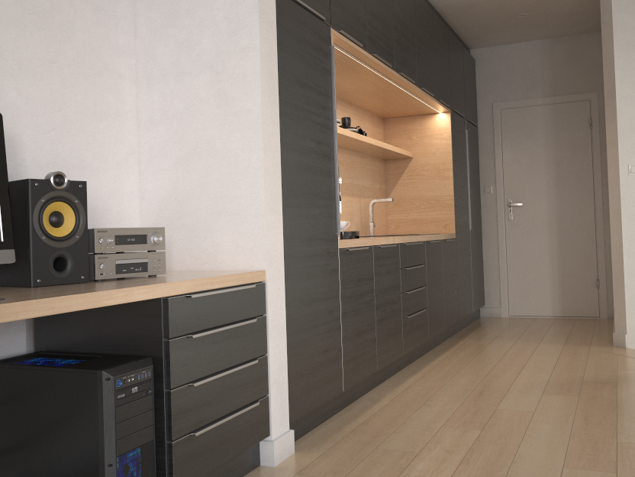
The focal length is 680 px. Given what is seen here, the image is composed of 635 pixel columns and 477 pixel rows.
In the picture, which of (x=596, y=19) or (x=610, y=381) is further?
(x=596, y=19)

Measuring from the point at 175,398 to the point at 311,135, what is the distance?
1.42m

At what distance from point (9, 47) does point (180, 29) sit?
2.38ft

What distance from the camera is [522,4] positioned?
5470mm

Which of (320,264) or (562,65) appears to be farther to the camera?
(562,65)

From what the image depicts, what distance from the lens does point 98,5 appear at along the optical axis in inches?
105

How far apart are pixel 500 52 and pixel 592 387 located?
4.01 meters

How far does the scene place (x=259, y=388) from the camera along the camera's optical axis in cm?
256

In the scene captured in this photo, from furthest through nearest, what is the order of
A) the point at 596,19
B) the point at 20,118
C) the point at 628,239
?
the point at 596,19
the point at 628,239
the point at 20,118

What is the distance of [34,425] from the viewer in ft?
6.46

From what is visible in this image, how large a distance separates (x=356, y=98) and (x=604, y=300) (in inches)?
126

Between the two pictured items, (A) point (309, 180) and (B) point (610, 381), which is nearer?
(A) point (309, 180)

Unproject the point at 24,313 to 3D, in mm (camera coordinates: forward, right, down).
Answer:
(1558, -673, 170)

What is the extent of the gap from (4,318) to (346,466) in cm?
151

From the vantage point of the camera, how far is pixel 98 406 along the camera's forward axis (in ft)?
6.15

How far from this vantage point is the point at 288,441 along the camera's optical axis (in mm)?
2727

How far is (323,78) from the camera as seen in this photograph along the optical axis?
126 inches

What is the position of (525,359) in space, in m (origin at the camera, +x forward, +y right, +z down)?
(4.54, 1.39, 0.81)

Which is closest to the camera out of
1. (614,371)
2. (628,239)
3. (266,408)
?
(266,408)

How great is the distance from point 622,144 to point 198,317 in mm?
3809

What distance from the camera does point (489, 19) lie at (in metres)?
5.84

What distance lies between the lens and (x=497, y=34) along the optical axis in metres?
6.32

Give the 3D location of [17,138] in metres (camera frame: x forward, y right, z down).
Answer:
(2.28, -1.02, -0.34)
